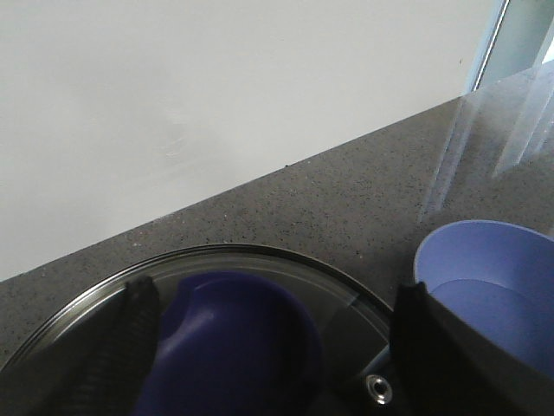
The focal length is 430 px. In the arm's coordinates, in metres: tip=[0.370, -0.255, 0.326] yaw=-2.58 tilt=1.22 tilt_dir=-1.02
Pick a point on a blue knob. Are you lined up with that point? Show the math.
Blue knob: pixel (234, 347)
Spot straight below the gripper: (267, 401)
Offset right in the picture ≈ -0.013 m
Offset up in the picture ≈ 0.019 m
Picture right, in the arm's axes = (cos(yaw), sin(yaw)) = (cos(-2.58), sin(-2.58)) = (-0.846, -0.533)
Picture up, in the arm's axes = (-sin(yaw), cos(yaw)) = (0.533, -0.846)
Move = offset right × picture right + offset up × picture up = -0.013 × (-0.846, -0.533) + 0.019 × (0.533, -0.846) = (0.021, -0.009) m
Target = tip + move = (0.370, -0.255) + (0.021, -0.009) = (0.391, -0.264) m
Length of the move = √(0.021² + (-0.009)²) = 0.023 m
Lined up (within 0.02 m)? 0.023 ≥ 0.02, so no
